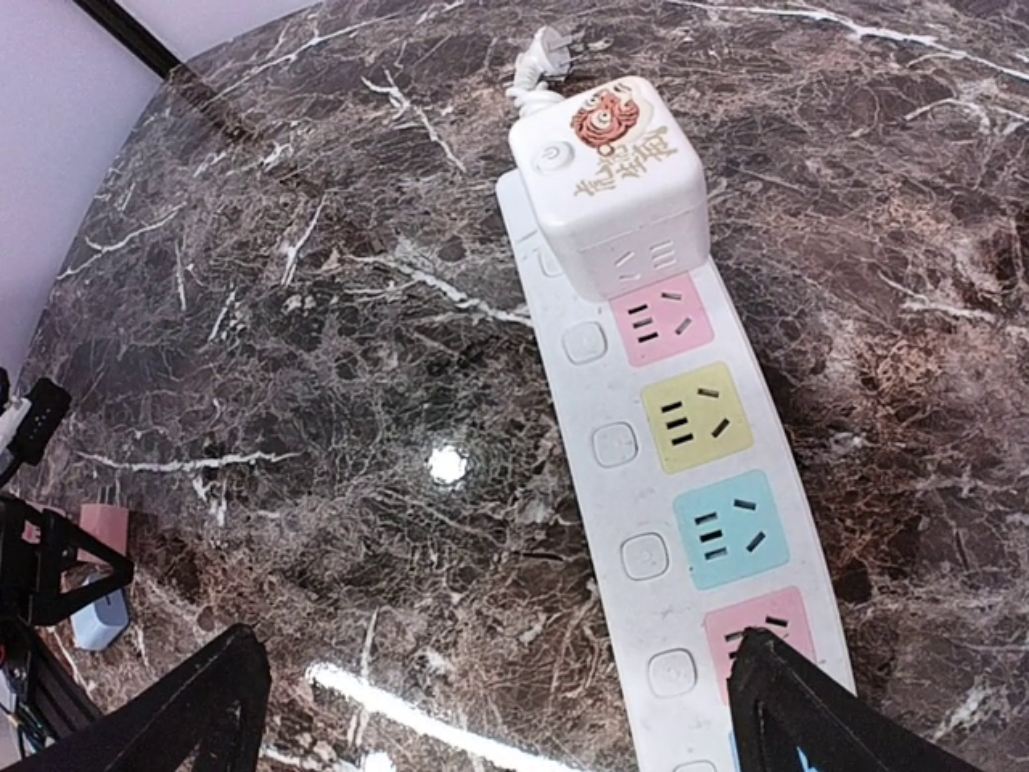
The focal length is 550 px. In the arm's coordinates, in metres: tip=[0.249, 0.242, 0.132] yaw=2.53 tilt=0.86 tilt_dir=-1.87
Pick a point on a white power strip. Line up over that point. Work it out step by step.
White power strip: at (705, 550)
Going straight down, the gripper lands at: (599, 628)
Gap right in the picture ≈ 0.039 m
Gap up in the picture ≈ 0.025 m
Picture right, in the arm's axes = (cos(yaw), sin(yaw)) = (cos(2.53), sin(2.53)) = (-0.819, 0.574)
Picture up, in the arm's axes = (-sin(yaw), cos(yaw)) = (-0.574, -0.819)
Move = gap right × picture right + gap up × picture up = 0.039 × (-0.819, 0.574) + 0.025 × (-0.574, -0.819) = (-0.046, 0.002) m
New position = tip + move = (0.249, 0.242) + (-0.046, 0.002) = (0.203, 0.244) m
Distance to move = √((-0.046)² + 0.002²) = 0.046 m
Lined up to begin with (within 0.02 m)? 0.046 ≥ 0.02, so no
